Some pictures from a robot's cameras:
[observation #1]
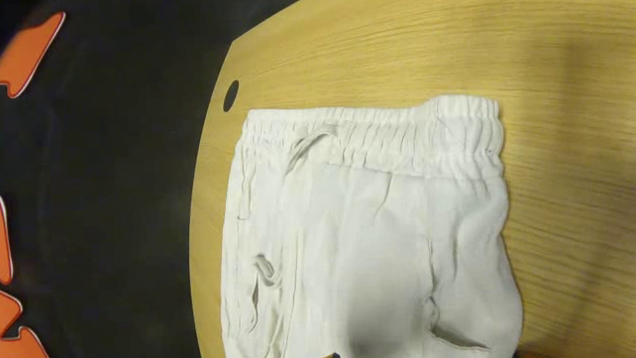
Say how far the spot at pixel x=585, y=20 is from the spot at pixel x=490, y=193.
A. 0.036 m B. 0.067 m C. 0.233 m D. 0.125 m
D

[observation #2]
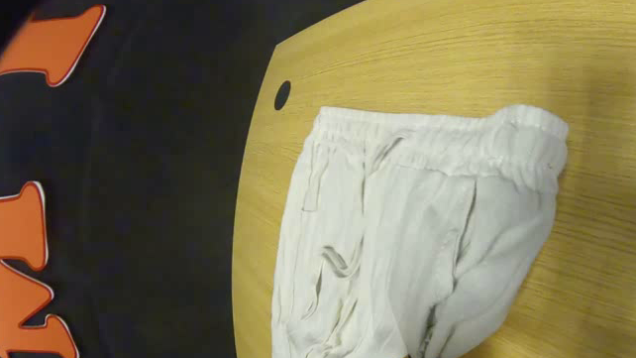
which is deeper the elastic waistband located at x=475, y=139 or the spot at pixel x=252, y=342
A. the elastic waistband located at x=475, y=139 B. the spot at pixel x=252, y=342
B

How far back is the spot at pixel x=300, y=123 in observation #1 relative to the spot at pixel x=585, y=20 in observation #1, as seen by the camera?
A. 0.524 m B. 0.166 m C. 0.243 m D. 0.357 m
B

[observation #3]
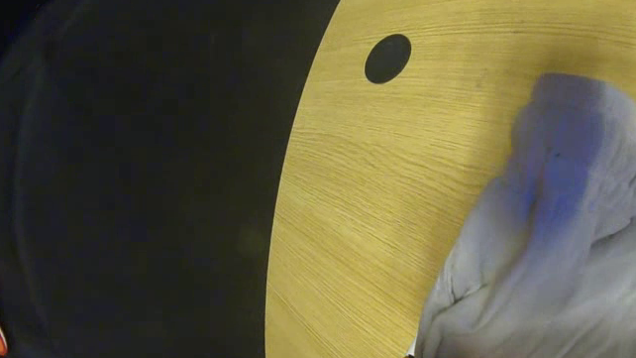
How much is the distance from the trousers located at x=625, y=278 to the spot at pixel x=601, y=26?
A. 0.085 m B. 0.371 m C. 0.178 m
C

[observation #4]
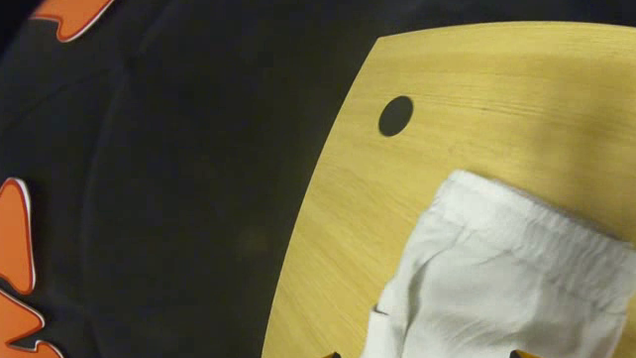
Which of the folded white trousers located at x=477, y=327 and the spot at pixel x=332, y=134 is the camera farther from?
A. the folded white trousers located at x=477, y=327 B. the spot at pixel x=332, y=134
B

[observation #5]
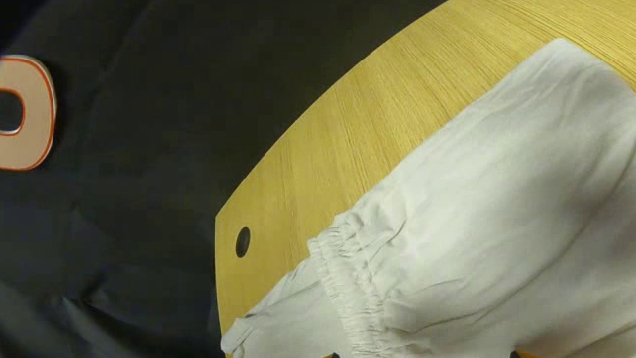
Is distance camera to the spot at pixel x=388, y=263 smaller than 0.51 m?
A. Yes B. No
A

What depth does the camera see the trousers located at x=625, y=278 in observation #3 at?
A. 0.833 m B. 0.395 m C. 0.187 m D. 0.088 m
D

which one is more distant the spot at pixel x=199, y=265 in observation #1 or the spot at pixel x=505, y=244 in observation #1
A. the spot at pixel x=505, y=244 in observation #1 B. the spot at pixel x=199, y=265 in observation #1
B

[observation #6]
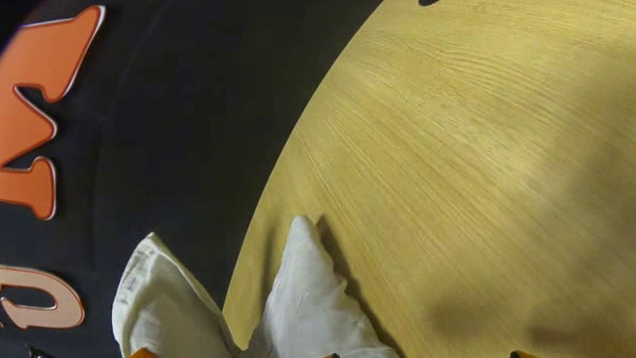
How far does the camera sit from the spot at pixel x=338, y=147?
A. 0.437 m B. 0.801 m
A

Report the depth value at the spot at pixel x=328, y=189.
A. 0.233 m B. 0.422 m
B

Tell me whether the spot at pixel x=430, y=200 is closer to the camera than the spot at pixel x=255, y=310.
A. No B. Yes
B

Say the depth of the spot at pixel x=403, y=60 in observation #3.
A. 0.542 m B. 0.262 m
B

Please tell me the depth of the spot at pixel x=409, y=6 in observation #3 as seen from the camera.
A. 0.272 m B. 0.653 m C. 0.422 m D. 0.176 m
A

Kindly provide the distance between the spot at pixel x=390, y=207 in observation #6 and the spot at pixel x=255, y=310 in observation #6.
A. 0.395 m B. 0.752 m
A

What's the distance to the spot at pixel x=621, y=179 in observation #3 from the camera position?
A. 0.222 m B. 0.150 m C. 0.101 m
C

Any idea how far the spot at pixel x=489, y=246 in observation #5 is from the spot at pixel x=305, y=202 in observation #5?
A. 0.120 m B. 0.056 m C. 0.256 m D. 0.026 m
C

